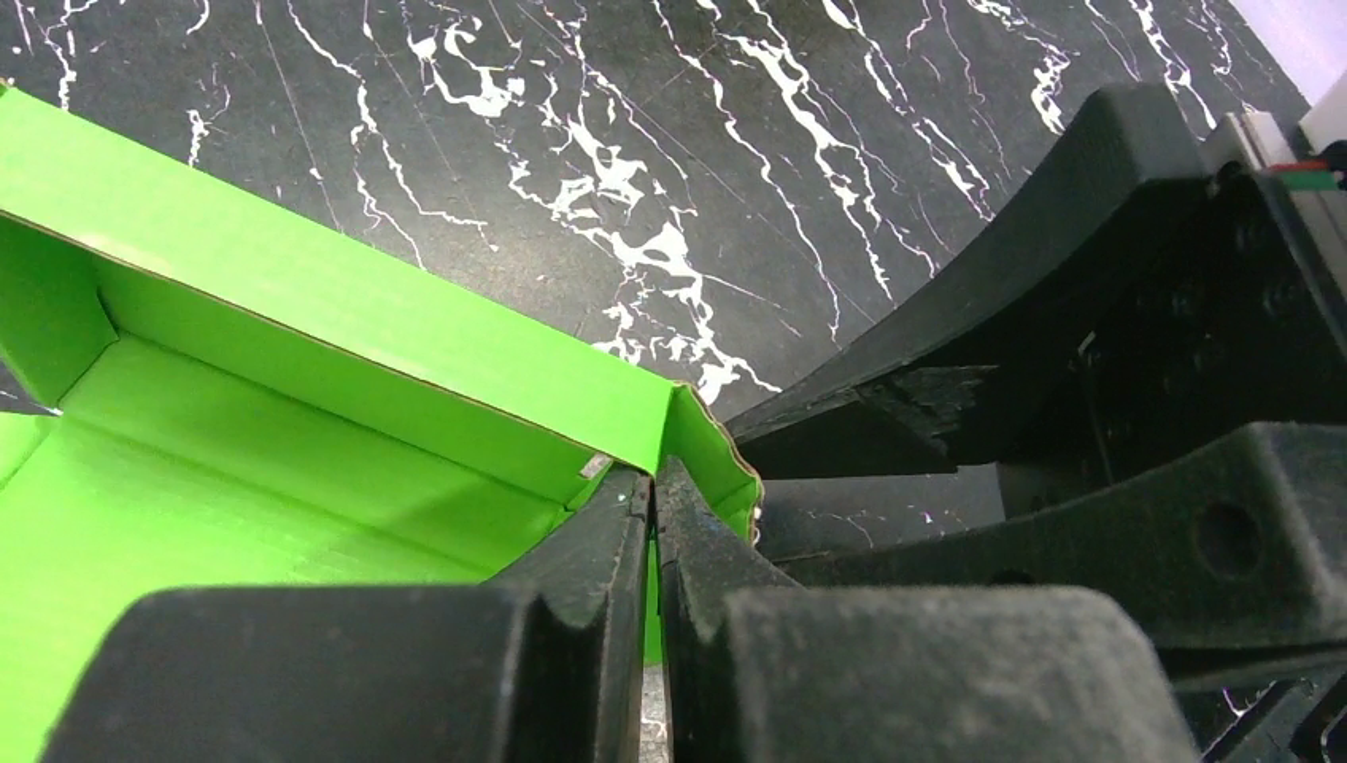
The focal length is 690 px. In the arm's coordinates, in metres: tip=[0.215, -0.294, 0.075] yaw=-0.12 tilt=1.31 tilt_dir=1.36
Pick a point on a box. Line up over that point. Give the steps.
Box: at (329, 425)
Spot straight below the gripper: (650, 469)
Error right in the picture: about -0.072 m
Error up in the picture: about 0.021 m
Picture right, in the arm's axes = (cos(yaw), sin(yaw)) = (cos(-0.12), sin(-0.12)) = (0.993, -0.120)
Picture up, in the arm's axes = (-sin(yaw), cos(yaw)) = (0.120, 0.993)
Move = error right * picture right + error up * picture up = -0.072 * (0.993, -0.120) + 0.021 * (0.120, 0.993) = (-0.069, 0.029) m
New position = tip + move = (0.215, -0.294) + (-0.069, 0.029) = (0.146, -0.265) m
Distance to move = sqrt((-0.069)^2 + 0.029^2) = 0.075 m
Lined up to begin with (within 0.02 m)? 0.075 >= 0.02, so no
